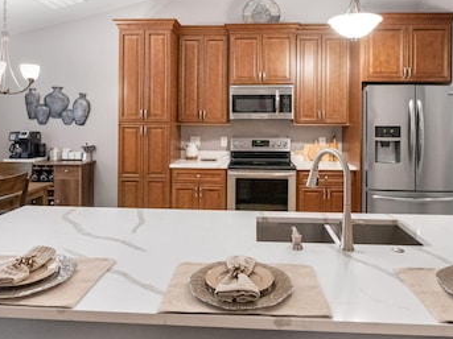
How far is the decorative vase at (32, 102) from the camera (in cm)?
468.4
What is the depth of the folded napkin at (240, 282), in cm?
99.1
